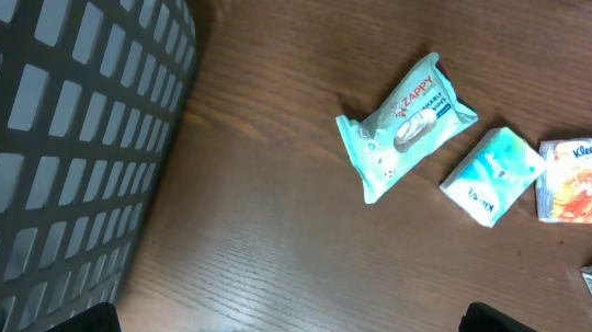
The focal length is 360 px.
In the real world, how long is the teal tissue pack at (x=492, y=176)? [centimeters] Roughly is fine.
8 centimeters.

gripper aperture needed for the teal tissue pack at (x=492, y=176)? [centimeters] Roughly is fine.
5 centimeters.

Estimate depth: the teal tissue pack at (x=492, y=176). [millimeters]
300 millimeters.

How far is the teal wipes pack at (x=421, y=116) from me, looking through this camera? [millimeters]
296 millimeters.

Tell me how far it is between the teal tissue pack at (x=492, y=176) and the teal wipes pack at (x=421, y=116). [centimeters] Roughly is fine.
8 centimeters.

